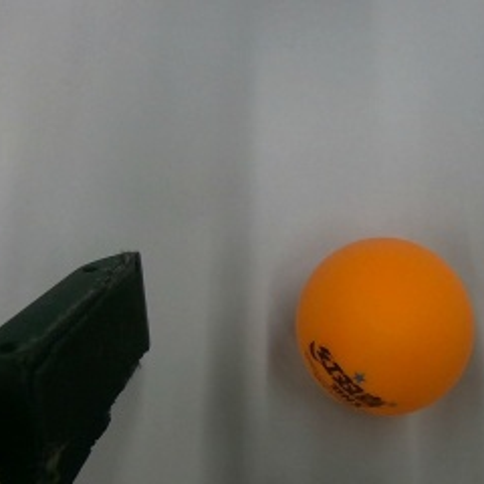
What's the grasp width for the orange ball at (384, 311)? Round it. Tell me briefly.

The orange ball at (384, 311) is roughly 4 centimetres across.

